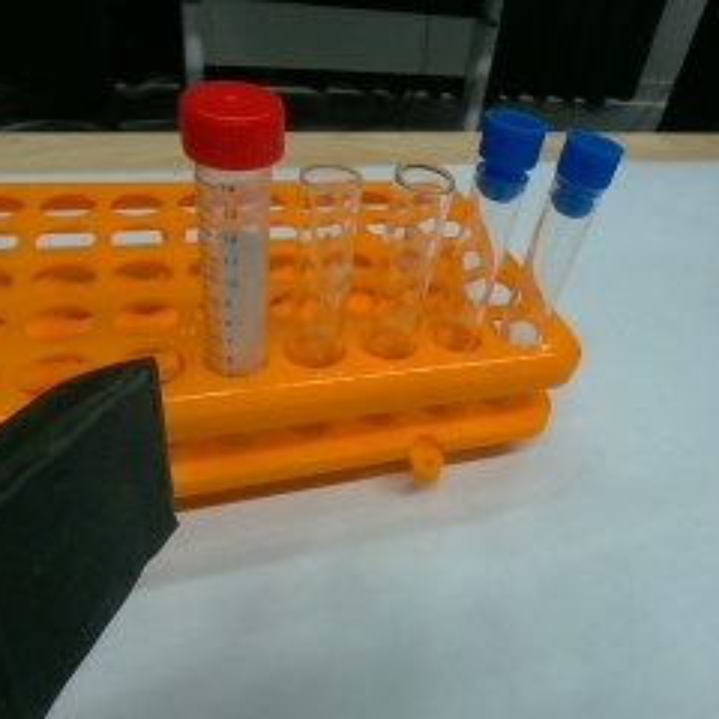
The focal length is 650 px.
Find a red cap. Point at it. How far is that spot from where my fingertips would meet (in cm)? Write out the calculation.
Where the fingertips would meet: at (481, 403), depth ≈ 11.4 cm
Red cap: at (229, 112), depth ≈ 12.9 cm
Forward = object depth - fingertip depth = 12.9 - 11.4 = 1.5 cm
Right of the fingertips ≈ -4.9 cm
Down from the fingertips ≈ -5.7 cm
Distance = √(forward² + right² + down²) = √(1.5² + (-4.9)² + (-5.7)²) = 7.7 cm
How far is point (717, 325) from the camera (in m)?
0.332
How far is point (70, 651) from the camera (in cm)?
6.7
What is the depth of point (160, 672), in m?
0.163
